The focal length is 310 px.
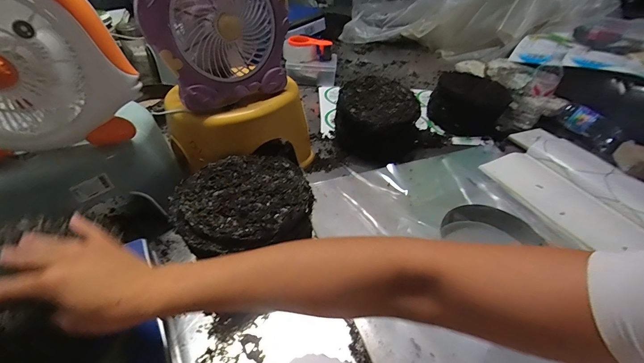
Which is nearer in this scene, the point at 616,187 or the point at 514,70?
the point at 616,187

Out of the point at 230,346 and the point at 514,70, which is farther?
the point at 514,70

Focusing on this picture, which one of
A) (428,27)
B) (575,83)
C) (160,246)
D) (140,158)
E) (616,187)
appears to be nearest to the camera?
(140,158)

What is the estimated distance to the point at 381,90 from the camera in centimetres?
84.5

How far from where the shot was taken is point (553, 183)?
0.775 m

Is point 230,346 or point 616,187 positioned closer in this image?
point 230,346

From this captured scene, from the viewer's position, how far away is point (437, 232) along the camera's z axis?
58.3cm

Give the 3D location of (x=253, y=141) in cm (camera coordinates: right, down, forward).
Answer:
(-16.0, -9.2, 72.9)

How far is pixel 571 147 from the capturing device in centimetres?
88.3

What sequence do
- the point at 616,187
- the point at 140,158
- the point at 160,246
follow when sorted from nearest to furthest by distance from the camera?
the point at 140,158 < the point at 160,246 < the point at 616,187

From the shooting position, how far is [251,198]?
19.46 inches

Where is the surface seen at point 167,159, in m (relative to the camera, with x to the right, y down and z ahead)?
(-0.284, -0.040, 0.577)

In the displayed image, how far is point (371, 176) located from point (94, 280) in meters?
0.572

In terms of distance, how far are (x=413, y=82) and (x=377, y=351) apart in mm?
1099

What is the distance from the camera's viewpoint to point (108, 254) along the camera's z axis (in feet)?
0.993

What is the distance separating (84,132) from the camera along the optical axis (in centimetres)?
45.5

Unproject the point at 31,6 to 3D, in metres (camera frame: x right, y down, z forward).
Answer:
(-0.336, -0.203, 0.363)

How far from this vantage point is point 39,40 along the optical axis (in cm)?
43.4

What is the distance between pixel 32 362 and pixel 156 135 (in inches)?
14.11

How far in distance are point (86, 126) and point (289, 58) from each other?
0.839 meters

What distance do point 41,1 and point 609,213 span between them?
1.077 meters

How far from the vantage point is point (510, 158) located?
83.3cm

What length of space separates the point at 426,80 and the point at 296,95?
2.797 ft
